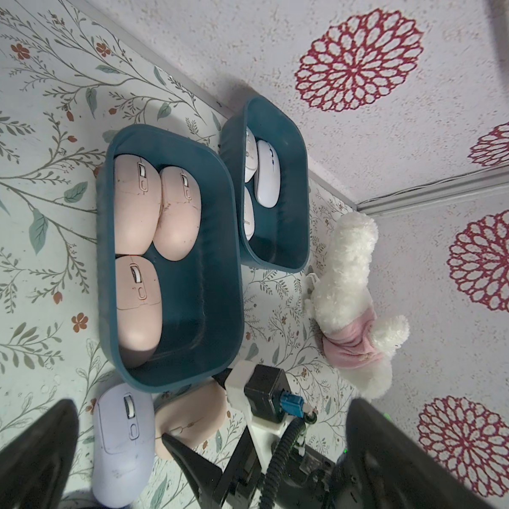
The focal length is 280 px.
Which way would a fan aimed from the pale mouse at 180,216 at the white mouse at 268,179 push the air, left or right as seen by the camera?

right

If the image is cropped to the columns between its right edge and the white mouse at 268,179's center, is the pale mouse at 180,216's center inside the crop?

no

